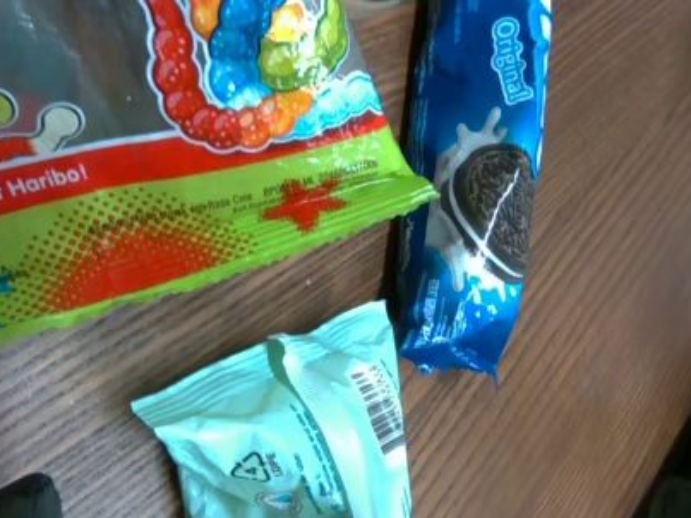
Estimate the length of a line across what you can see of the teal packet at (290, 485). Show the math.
True size ≈ 6.3 cm
Opposite edges: (185, 515), (405, 454)
Size in the image = sqrt((405 - 185)^2 + (515 - 454)^2) = 228 px
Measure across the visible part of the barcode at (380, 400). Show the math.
True size ≈ 2.4 cm
Opposite edges: (366, 367), (400, 444)
Size in the image = sqrt((400 - 366)^2 + (444 - 367)^2) = 84 px
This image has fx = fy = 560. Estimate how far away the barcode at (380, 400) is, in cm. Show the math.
Depth = focal length * true size / size in the image = 560 * 2.4 / 84 = 16.0 cm
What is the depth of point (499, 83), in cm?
19.3
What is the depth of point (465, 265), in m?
0.185
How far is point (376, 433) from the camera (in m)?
0.153
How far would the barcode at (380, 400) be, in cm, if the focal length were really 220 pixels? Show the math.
Depth = focal length * true size / size in the image = 220 * 2.4 / 84 = 6.3 cm
